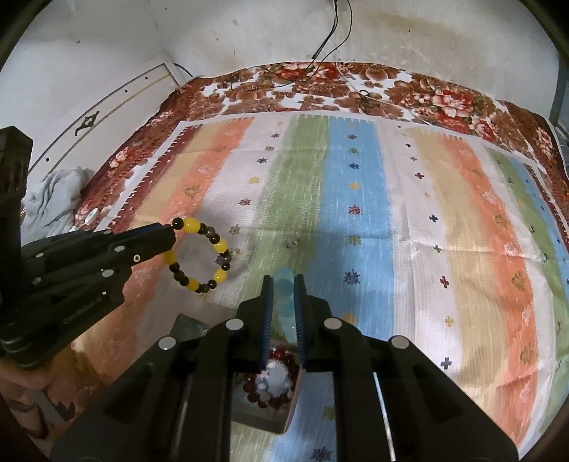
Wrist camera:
1. I'd like the distance from the camera to pixel 127,309. [mm]
About 271 mm
2. depth of pixel 205,305
[mm]
About 279 mm
3. Would you say pixel 252,55 or pixel 393,248 is farther from the camera?
Pixel 252,55
4. Which one is farther, camera-wise: pixel 393,108 or pixel 360,202?
Pixel 393,108
